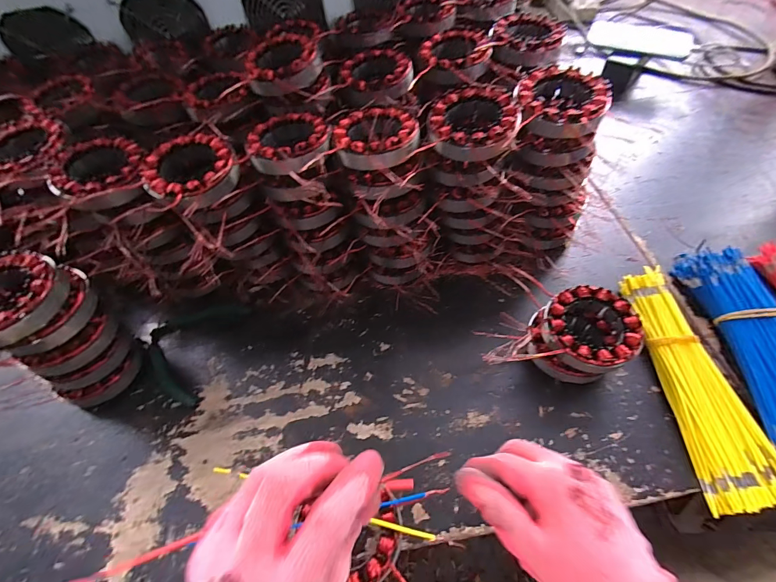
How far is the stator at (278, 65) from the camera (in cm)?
41.7
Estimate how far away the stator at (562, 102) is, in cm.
36.0
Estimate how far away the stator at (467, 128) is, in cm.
36.2
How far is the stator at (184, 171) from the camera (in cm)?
36.0
